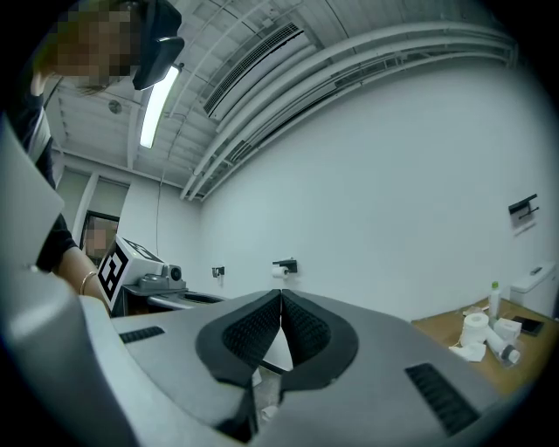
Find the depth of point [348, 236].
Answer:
Its depth is about 784 millimetres.
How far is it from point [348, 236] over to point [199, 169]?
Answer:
About 2145 millimetres apart.
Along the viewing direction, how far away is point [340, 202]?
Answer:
That's 858 millimetres.
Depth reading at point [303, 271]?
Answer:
Point [303, 271] sits about 938 millimetres away.
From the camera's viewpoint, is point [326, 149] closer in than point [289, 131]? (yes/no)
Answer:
yes
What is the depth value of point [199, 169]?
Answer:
1753 millimetres.
